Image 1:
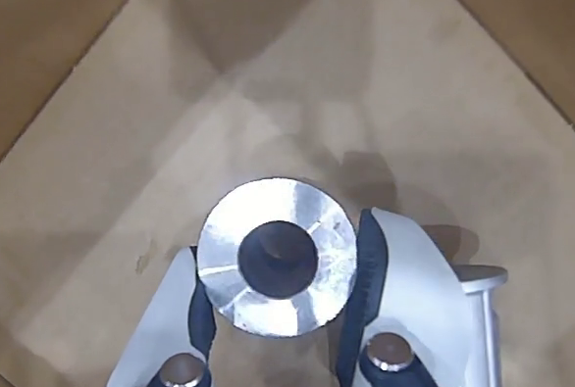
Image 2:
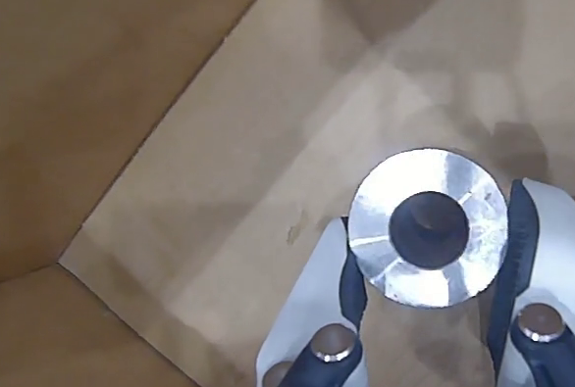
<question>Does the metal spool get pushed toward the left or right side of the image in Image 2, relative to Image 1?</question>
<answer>right</answer>
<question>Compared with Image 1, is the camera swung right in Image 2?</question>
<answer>no</answer>
